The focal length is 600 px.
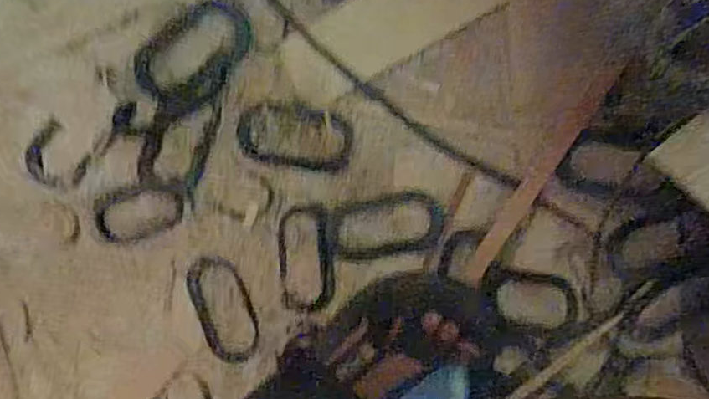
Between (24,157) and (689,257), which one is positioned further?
(24,157)

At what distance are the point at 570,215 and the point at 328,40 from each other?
25.9 centimetres

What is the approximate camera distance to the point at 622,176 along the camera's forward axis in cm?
47.3

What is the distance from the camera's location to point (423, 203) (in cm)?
54.5

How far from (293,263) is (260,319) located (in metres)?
0.059

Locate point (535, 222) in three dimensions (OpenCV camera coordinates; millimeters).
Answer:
(160, 21, 520)

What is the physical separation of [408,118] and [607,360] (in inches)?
10.82

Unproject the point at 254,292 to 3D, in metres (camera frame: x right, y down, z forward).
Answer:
(-0.089, 0.084, 0.541)

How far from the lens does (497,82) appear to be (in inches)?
20.55

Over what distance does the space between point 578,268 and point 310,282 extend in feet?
0.771

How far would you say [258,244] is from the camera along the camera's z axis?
1.762ft

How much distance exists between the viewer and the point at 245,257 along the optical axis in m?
0.538

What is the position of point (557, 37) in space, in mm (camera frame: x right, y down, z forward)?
(170, -135, 498)

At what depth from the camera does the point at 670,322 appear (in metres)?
0.506

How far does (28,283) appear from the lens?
56.2 centimetres

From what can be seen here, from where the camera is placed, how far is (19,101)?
1.796 ft

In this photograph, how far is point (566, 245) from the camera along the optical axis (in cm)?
50.5

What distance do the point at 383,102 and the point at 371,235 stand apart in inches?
4.74

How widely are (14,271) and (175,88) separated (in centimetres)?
22.8

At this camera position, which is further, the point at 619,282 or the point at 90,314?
the point at 90,314

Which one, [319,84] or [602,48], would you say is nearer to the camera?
[602,48]
